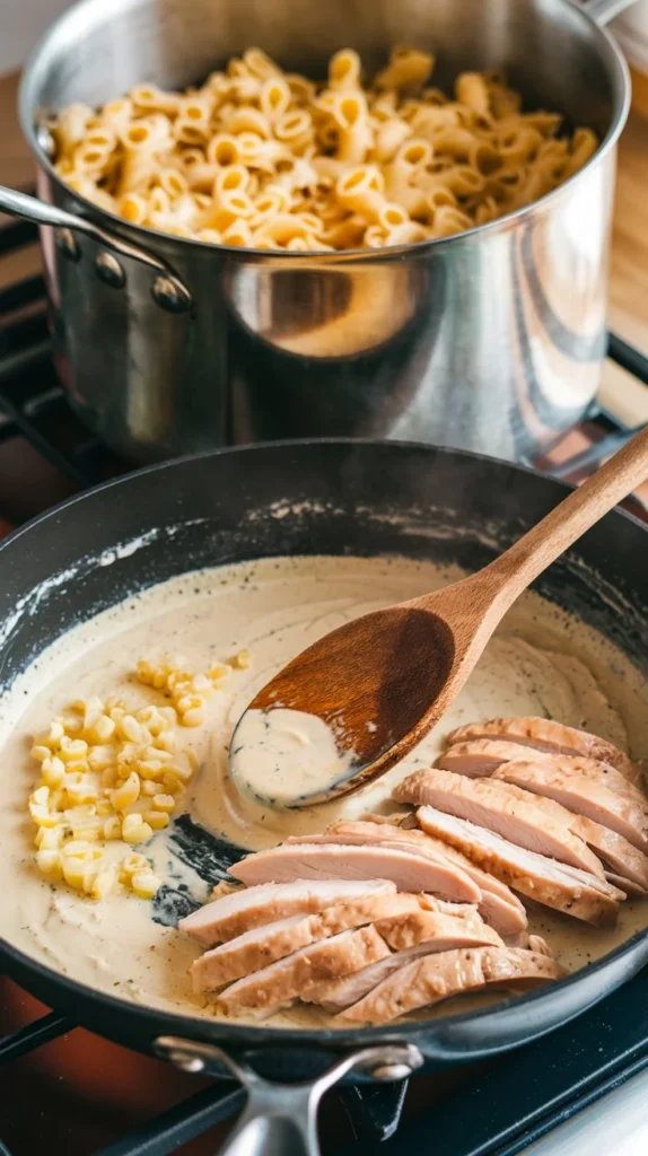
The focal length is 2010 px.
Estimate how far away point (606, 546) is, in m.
0.916
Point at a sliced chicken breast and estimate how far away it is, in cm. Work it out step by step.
Pixel: (357, 868)
Edge pixels: (235, 864), (478, 886)
Size in pixels = √((478 − 235)² + (886 − 864)²) = 244 px
True size ≈ 9.5 cm
Depth = focal length × true size / size in pixels = 2010 × 9.5 / 244 = 78.3 cm
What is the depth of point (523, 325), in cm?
92.7
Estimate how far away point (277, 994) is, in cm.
75.1
